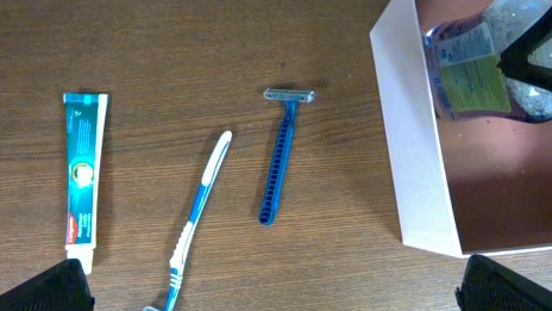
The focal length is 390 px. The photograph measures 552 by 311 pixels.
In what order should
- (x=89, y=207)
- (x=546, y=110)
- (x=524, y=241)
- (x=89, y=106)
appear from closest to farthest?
(x=546, y=110) → (x=524, y=241) → (x=89, y=207) → (x=89, y=106)

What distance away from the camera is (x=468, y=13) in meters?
0.325

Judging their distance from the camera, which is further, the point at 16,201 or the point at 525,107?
the point at 16,201

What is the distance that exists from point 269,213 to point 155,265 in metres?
0.100

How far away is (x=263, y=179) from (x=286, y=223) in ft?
0.134

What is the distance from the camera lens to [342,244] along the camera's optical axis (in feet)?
1.054

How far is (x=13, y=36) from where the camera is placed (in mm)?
334

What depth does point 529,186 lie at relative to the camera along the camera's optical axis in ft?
1.098

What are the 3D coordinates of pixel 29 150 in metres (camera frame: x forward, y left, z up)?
(0.320, 0.205, 0.004)

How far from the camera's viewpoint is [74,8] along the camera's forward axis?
1.115ft

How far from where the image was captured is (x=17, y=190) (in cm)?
31.5

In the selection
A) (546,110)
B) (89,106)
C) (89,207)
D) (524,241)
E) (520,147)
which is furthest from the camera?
(520,147)

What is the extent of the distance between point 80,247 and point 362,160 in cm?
23.5

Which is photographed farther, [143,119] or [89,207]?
[143,119]

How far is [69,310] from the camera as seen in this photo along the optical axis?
8.9 centimetres

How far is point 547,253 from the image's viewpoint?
0.328m

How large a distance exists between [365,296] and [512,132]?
0.194 m

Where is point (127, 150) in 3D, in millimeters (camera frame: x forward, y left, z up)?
(324, 124, 4)

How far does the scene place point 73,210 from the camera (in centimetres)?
29.5

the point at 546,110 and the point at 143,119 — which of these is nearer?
the point at 546,110

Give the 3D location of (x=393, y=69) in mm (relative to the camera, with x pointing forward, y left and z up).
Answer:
(301, -92, 68)

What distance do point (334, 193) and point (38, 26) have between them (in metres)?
0.297

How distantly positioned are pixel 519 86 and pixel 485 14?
4.8 cm
